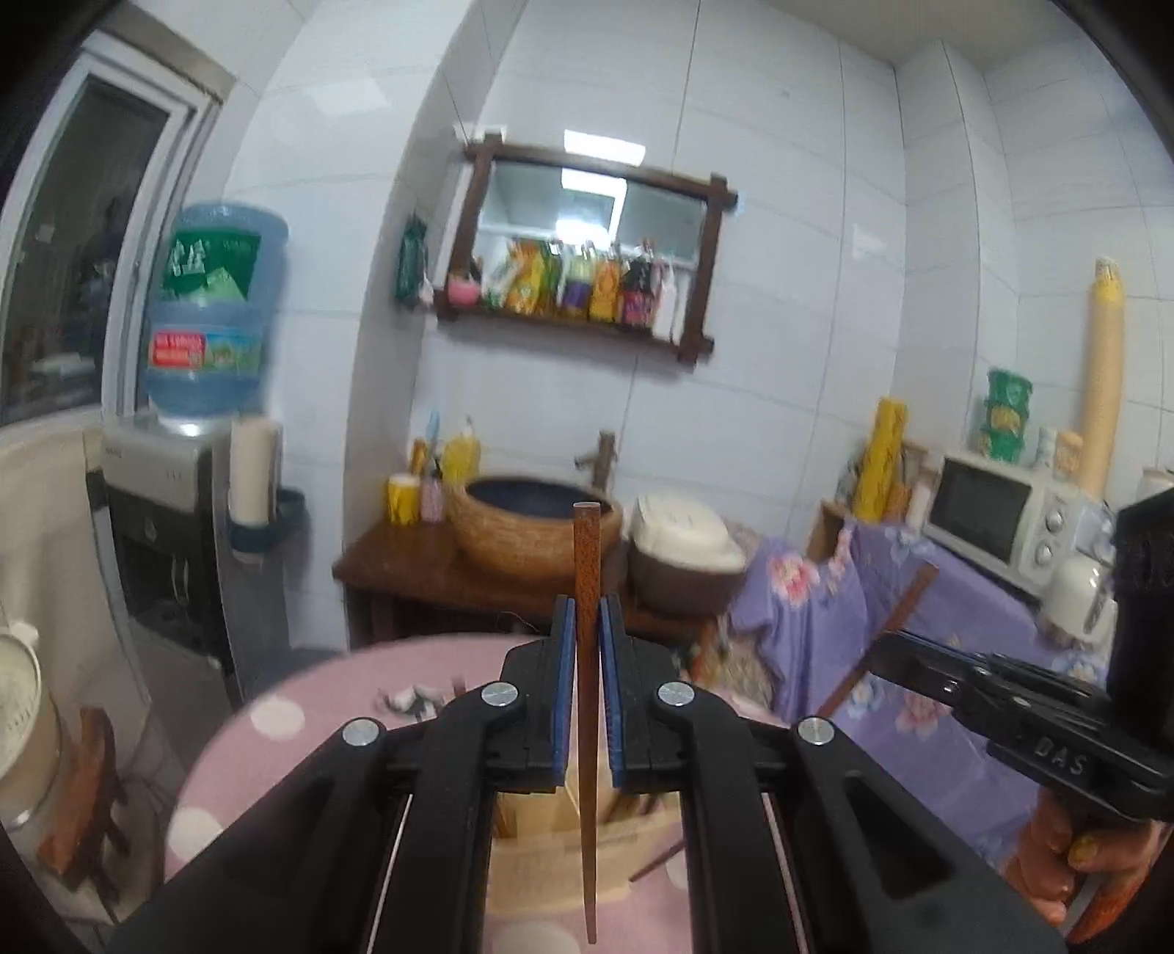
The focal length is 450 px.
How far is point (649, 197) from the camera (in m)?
1.071
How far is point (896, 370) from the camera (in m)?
1.226
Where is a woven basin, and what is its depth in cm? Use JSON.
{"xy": [515, 525], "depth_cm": 82.5}
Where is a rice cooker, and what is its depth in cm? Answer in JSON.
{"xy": [687, 568], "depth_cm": 80.0}
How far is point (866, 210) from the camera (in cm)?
109.2
